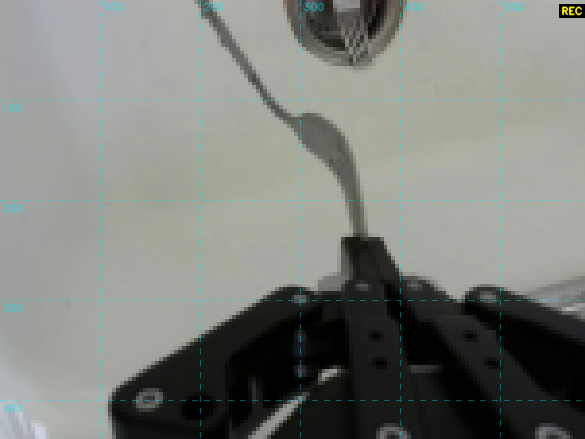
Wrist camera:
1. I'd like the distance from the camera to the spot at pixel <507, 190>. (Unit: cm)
about 47.5 cm
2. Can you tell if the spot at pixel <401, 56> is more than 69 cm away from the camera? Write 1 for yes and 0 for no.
0
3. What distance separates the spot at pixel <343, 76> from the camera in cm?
about 41.7 cm
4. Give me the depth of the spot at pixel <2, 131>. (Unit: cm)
about 34.7 cm
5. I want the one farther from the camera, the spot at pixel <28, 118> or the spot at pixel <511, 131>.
the spot at pixel <511, 131>
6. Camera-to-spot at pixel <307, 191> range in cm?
about 42.4 cm
